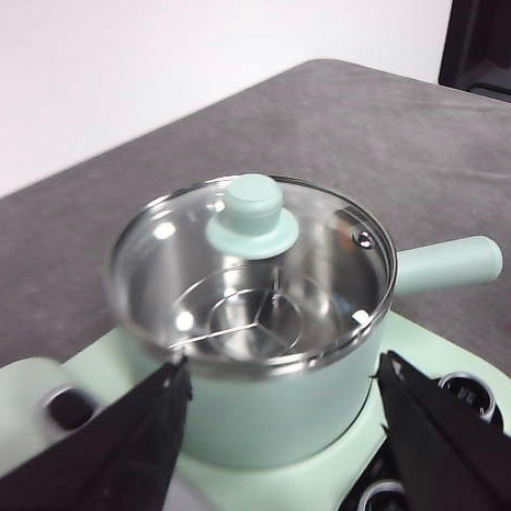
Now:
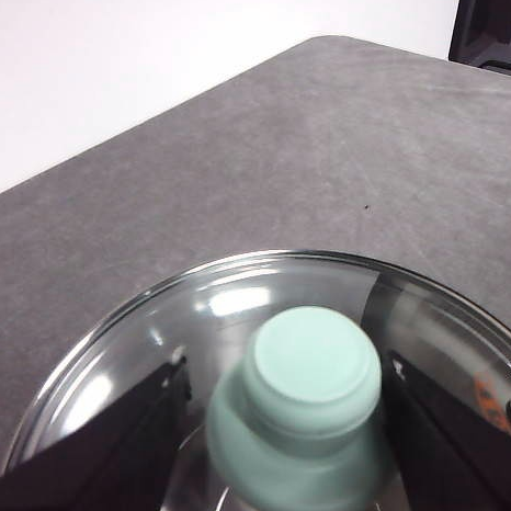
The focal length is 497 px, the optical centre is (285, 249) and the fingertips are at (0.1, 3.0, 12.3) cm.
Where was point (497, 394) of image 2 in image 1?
[349, 232]
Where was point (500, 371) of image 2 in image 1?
[352, 223]
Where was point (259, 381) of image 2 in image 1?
[229, 196]
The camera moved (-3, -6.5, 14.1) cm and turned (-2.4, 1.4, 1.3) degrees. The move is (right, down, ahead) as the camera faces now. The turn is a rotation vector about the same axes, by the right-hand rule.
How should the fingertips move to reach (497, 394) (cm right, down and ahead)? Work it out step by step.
Match in image 1: (349, 232)
Lens distortion: small
Corrected for the turn = (349, 232) rotated by (2.4, -1.4, -1.3) degrees = (336, 210)
Shift in y = 210 - 394 = -184 px
Pixels from centre = 210 - 249 = -39 px
Depth = (focal length · move down - pixels from centre · move ahead) / shift = (497 · (-6.5) - (-39) · 14.1) / (-184) = (-3230.5 - (-549.9)) / (-184) = -2680.6 / (-184) = 14.6 cm
Right of the camera = (x - centre x) · depth / focal length = (497 - 285) · 14.6 / 497 = 6.2 cm
Down from the camera = (y - centre y) · depth / focal length = (394 - 249) · 14.6 / 497 = 4.3 cm
From the fingertips = (right, down, depth) - fingertips = (6.2, 4.3, 14.6) - (0.1, 3.0, 12.3) = (6.1, 1.3, 2.3) cm
Between the fingers? no
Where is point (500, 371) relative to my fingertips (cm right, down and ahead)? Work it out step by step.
Match in image 1: (352, 223)
Lens distortion: small
Corrected for the turn = (352, 223) rotated by (2.4, -1.4, -1.3) degrees = (339, 201)
Shift in y = 201 - 371 = -170 px
Pixels from centre = 201 - 249 = -48 px
Depth = (focal length · move down - pixels from centre · move ahead) / shift = (497 · (-6.5) - (-48) · 14.1) / (-170) = (-3230.5 - (-676.8)) / (-170) = -2553.7 / (-170) = 15.0 cm
Right of the camera = (x - centre x) · depth / focal length = (500 - 285) · 15.0 / 497 = 6.5 cm
Down from the camera = (y - centre y) · depth / focal length = (371 - 249) · 15.0 / 497 = 3.7 cm
From the fingertips = (right, down, depth) - fingertips = (6.5, 3.7, 15.0) - (0.1, 3.0, 12.3) = (6.4, 0.7, 2.7) cm
Between the fingers? no
